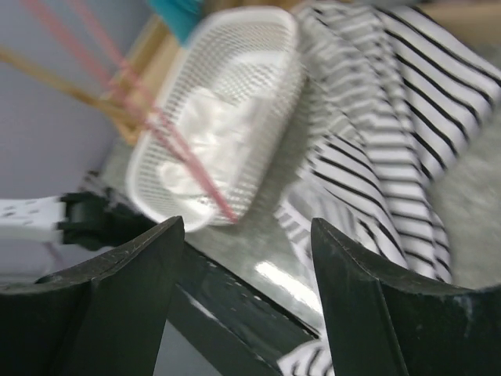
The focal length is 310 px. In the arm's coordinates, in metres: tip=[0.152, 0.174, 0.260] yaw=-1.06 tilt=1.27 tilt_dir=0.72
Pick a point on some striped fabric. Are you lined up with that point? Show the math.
Striped fabric: at (401, 97)
Going straight down, the gripper lands at: (380, 264)
Error right in the picture: about 0.055 m
Error up in the picture: about 0.179 m
Picture right, in the arm's axes = (cos(yaw), sin(yaw)) = (cos(-1.06), sin(-1.06)) = (0.489, -0.872)
Picture up, in the arm's axes = (-sin(yaw), cos(yaw)) = (0.872, 0.489)
Move = error right * picture right + error up * picture up = 0.055 * (0.489, -0.872) + 0.179 * (0.872, 0.489) = (0.183, 0.040) m
Target = tip + move = (0.152, 0.174) + (0.183, 0.040) = (0.335, 0.214) m
Length of the move = sqrt(0.183^2 + 0.040^2) = 0.187 m
Lined up (within 0.02 m)? 0.187 >= 0.02, so no
